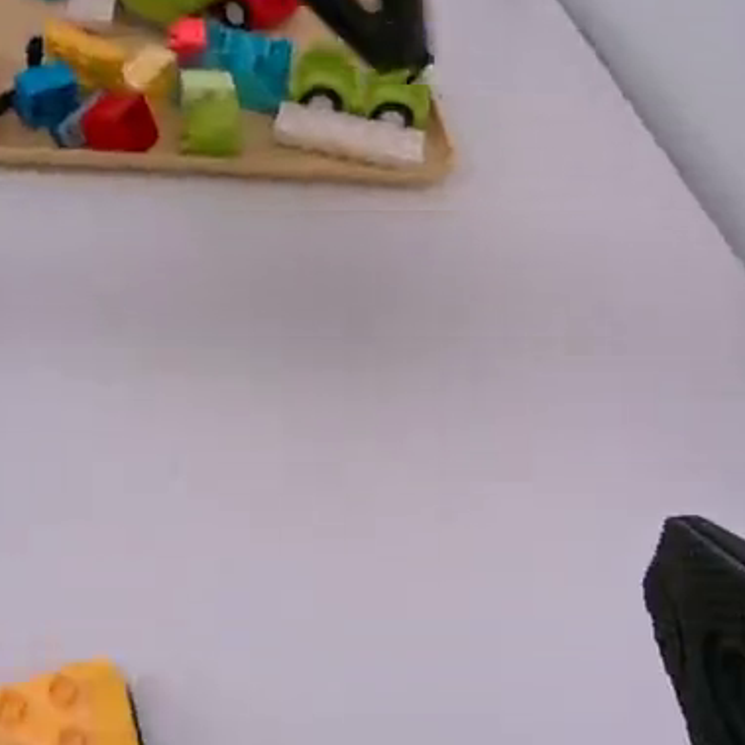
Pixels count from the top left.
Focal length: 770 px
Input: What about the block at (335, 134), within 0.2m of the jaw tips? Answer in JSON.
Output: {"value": false}
